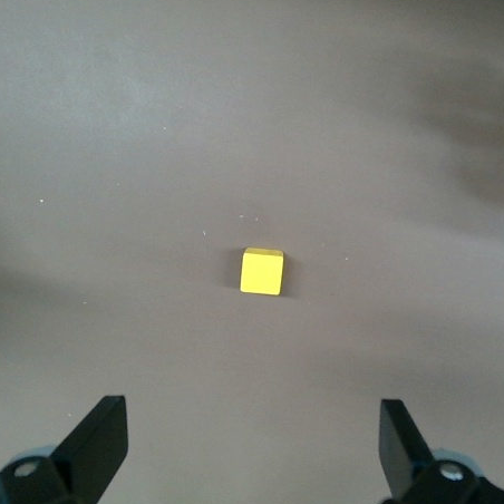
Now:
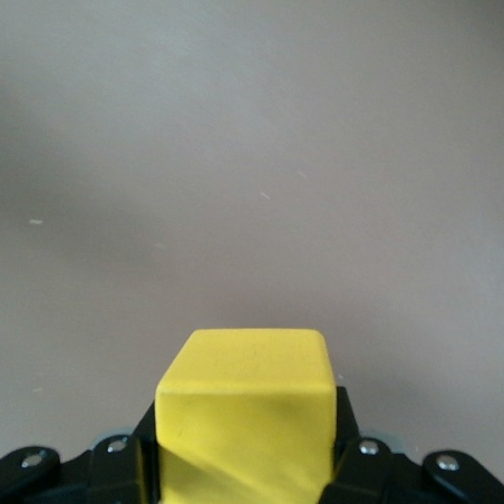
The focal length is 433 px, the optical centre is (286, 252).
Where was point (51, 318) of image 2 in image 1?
[76, 254]
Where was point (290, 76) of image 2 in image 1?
[149, 54]
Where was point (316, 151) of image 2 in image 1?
[182, 91]
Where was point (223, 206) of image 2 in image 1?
[144, 146]
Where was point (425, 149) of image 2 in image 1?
[243, 63]
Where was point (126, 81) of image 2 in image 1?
[60, 97]
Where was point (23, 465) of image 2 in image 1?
on the gripper
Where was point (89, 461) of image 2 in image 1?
on the gripper
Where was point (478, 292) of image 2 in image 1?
[313, 134]
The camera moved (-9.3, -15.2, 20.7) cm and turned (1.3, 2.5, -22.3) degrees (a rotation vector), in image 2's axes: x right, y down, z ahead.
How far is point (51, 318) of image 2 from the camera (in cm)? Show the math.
Same point in image 1: (76, 254)
Lens distortion: small
Corrected for the turn = (76, 254) rotated by (-1.3, -2.5, 22.3) degrees = (66, 179)
Shift in y = 179 − 318 = -139 px
Pixels from centre = 179 − 252 = -73 px
Depth = (focal length × move down − pixels from centre × move ahead) ÷ shift = (433 × (-15.2) − (-73) × 20.7) ÷ (-139) = (-6581.6 − (-1511.1)) ÷ (-139) = -5070.5 ÷ (-139) = 36.5 cm
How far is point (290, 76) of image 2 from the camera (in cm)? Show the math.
Same point in image 1: (149, 54)
Lens distortion: small
Corrected for the turn = (149, 54) rotated by (-1.3, -2.5, 22.3) degrees = (214, 23)
Shift in x = 214 − 290 = -76 px
Pixels from centre = 214 − 286 = -72 px
Depth = (focal length × move right − pixels from centre × move ahead) ÷ shift = (433 × (-9.3) − (-72) × 20.7) ÷ (-76) = (-4026.9 − (-1490.4)) ÷ (-76) = -2536.5 ÷ (-76) = 33.4 cm
